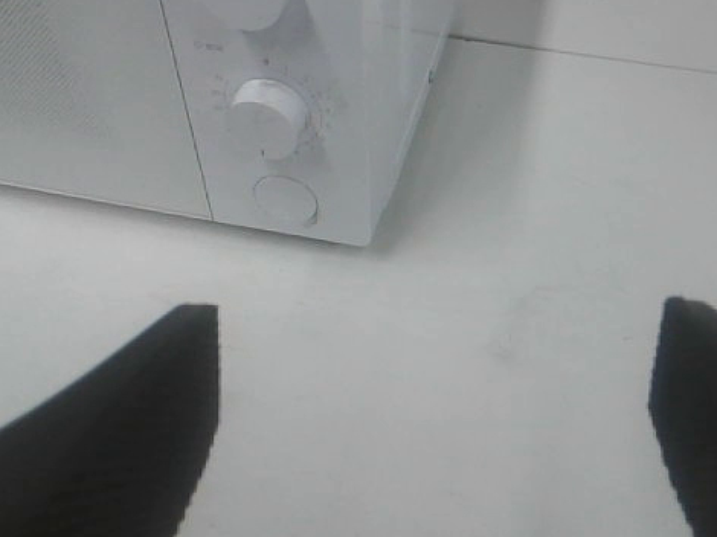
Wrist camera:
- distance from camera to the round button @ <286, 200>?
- 41.0 cm
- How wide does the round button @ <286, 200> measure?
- 3.4 cm
